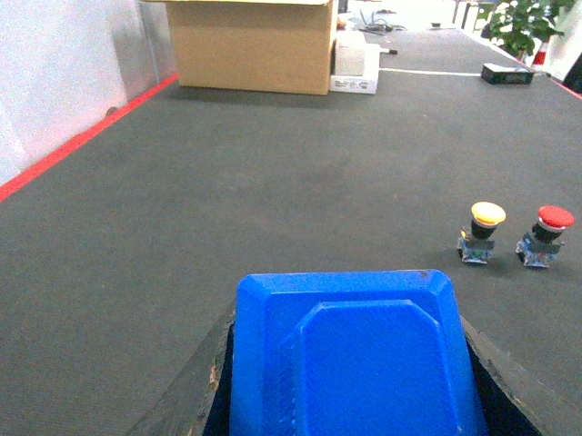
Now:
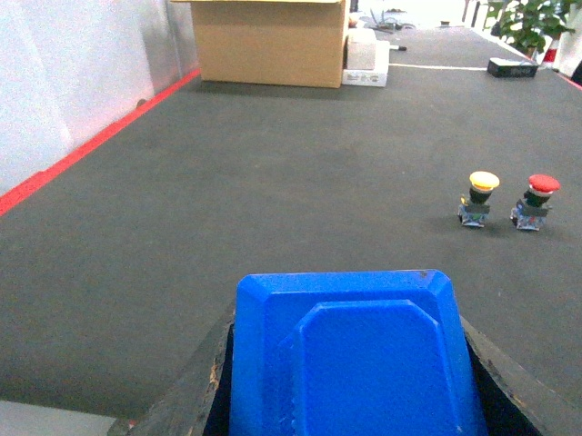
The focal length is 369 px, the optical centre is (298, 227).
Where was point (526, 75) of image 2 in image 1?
[522, 82]
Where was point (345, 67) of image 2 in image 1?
[332, 73]
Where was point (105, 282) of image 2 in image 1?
[40, 342]
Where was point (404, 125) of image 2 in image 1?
[395, 138]
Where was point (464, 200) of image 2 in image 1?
[464, 233]
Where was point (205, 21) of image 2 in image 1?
[183, 22]
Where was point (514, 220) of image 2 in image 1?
[520, 255]
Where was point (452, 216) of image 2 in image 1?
[451, 250]
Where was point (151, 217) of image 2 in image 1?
[107, 252]
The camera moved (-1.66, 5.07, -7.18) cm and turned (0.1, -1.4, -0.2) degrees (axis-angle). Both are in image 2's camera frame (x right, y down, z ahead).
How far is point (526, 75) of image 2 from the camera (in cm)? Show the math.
Same point in image 1: (522, 82)
Lens distortion: small
Corrected for the turn = (522, 82) rotated by (-0.1, 1.4, 0.2) degrees = (535, 81)
Parallax in x = 535 − 526 = 9 px, too small to triangulate
Depth ≈ 125.9 cm
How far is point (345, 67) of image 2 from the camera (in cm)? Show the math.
Same point in image 1: (332, 73)
Lens distortion: small
Corrected for the turn = (332, 73) rotated by (-0.1, 1.4, 0.2) degrees = (342, 73)
Parallax in y = 73 − 67 = 6 px, too small to triangulate
Depth ≈ 115.1 cm
